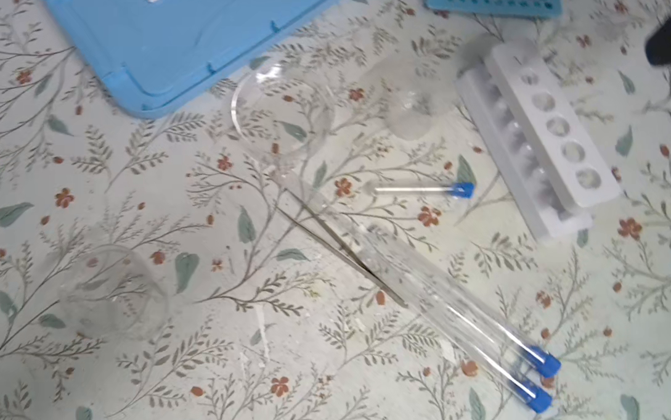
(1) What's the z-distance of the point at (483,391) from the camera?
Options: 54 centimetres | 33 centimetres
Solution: 33 centimetres
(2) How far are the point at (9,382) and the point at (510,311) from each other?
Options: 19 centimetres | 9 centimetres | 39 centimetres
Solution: 39 centimetres
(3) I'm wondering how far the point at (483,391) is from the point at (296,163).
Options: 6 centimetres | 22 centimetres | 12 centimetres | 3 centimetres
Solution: 22 centimetres
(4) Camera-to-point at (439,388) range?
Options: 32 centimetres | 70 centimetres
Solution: 32 centimetres
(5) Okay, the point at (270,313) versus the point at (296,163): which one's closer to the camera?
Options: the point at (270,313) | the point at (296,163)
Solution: the point at (270,313)
